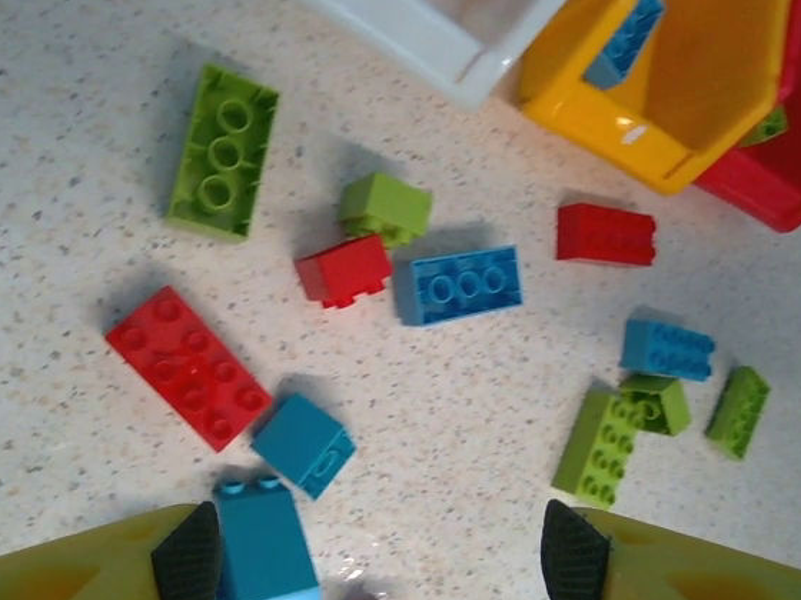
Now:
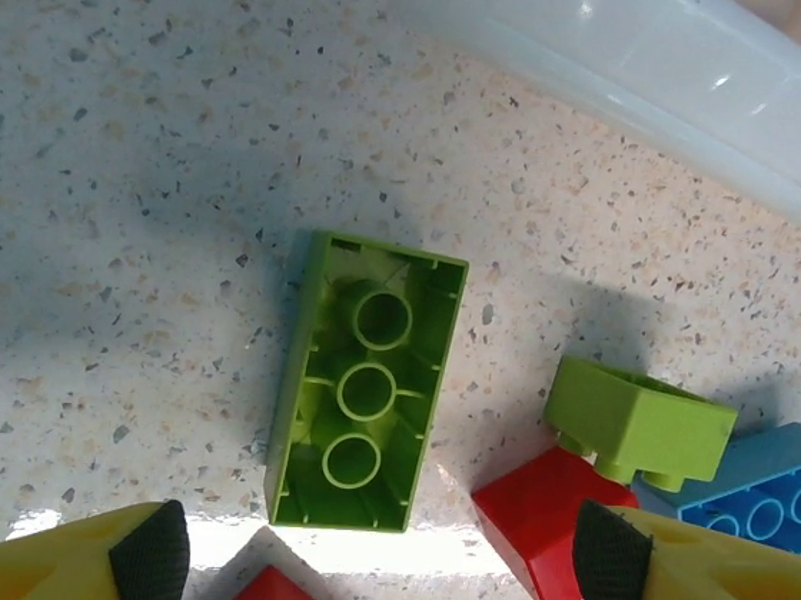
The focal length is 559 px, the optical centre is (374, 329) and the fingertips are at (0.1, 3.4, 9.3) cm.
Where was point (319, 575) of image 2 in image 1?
[196, 299]
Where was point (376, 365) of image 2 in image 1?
[231, 139]
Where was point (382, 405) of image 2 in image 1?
[233, 162]
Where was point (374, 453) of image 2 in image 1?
[229, 190]
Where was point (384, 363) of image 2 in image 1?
[235, 140]
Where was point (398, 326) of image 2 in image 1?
[242, 120]
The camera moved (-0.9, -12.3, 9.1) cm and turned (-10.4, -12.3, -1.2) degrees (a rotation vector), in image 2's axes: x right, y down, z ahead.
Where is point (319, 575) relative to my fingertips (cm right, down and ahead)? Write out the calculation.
In image 1: (196, 299)
Lens distortion: small
Corrected for the turn = (196, 299) rotated by (10.4, 12.3, 1.2) degrees = (321, 196)
Shift in y = 196 − 575 = -379 px
Pixels from centre = 196 − 329 = -133 px
Depth = (focal length × move down − pixels from centre × move ahead) ÷ shift = (559 × (-12.3) − (-133) × 9.1) ÷ (-379) = (-6875.7 − (-1210.3)) ÷ (-379) = -5665.4 ÷ (-379) = 14.9 cm
Right of the camera = (x − centre x) × depth ÷ focal length = (319 − 374) × 14.9 ÷ 559 = -1.5 cm
Down from the camera = (y − centre y) × depth ÷ focal length = (575 − 329) × 14.9 ÷ 559 = 6.6 cm
From the fingertips = (right, down, depth) − fingertips = (-1.5, 6.6, 14.9) − (0.1, 3.4, 9.3) = (-1.6, 3.2, 5.6) cm
Is that point where the fingertips would close? no
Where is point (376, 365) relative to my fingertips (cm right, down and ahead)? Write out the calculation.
In image 1: (231, 139)
Lens distortion: small
Corrected for the turn = (231, 139) rotated by (10.4, 12.3, 1.2) degrees = (353, 23)
Shift in y = 23 − 365 = -342 px
Pixels from centre = 23 − 329 = -306 px
Depth = (focal length × move down − pixels from centre × move ahead) ÷ shift = (559 × (-12.3) − (-306) × 9.1) ÷ (-342) = (-6875.7 − (-2784.6)) ÷ (-342) = -4091.1 ÷ (-342) = 12.0 cm
Right of the camera = (x − centre x) × depth ÷ focal length = (376 − 374) × 12.0 ÷ 559 = 0.0 cm
Down from the camera = (y − centre y) × depth ÷ focal length = (365 − 329) × 12.0 ÷ 559 = 0.8 cm
From the fingertips = (right, down, depth) − fingertips = (0.0, 0.8, 12.0) − (0.1, 3.4, 9.3) = (-0.1, -2.6, 2.7) cm
Is that point where the fingertips would close? no
